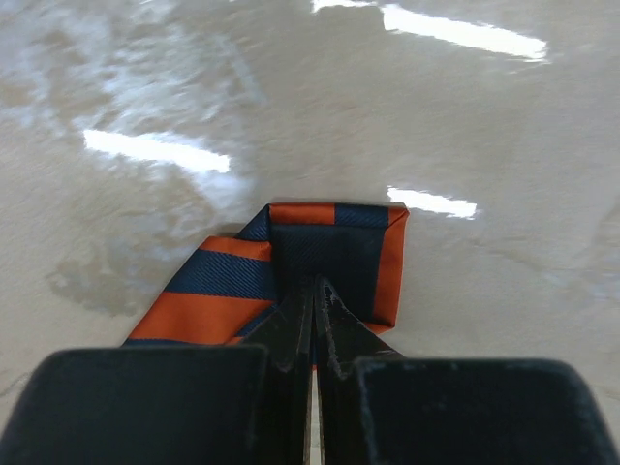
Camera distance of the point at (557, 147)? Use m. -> 0.13 metres
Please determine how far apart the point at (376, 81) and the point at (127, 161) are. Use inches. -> 4 inches
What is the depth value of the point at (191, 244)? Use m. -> 0.15 metres
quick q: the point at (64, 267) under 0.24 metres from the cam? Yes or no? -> Yes
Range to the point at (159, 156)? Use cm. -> 13 centimetres
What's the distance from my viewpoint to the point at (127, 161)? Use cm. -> 13 centimetres
